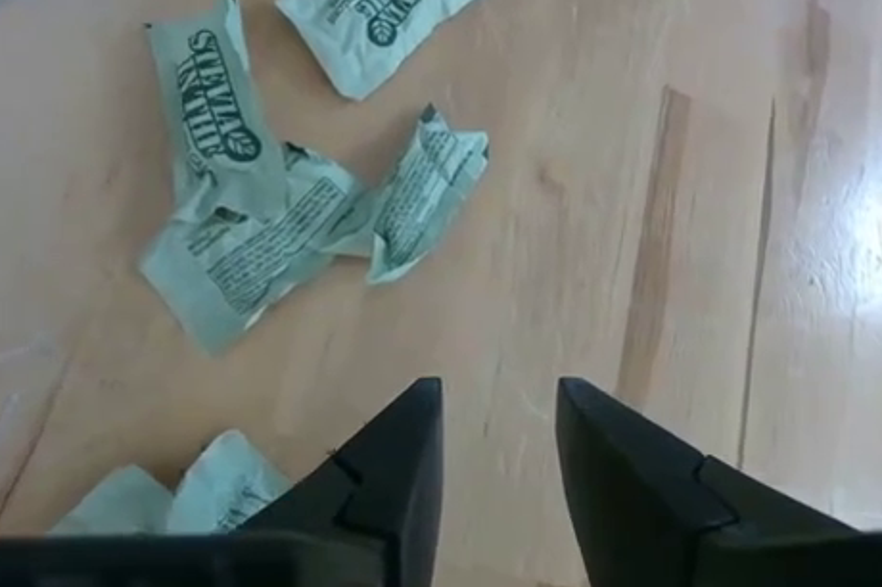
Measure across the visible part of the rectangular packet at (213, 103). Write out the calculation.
True size: about 2.1 cm
Endpoints: (166, 111), (257, 97)
Size in pixels = sqrt((257 - 166)^2 + (111 - 97)^2) = 92 px
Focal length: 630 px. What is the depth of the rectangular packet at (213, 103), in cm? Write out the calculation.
Depth = focal length * true size / size in pixels = 630 * 2.1 / 92 = 14.4 cm
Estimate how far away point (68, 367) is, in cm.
13.2
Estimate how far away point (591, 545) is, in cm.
8.8
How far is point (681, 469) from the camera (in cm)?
7.1
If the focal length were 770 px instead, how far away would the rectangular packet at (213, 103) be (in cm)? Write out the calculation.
Depth = focal length * true size / size in pixels = 770 * 2.1 / 92 = 17.6 cm
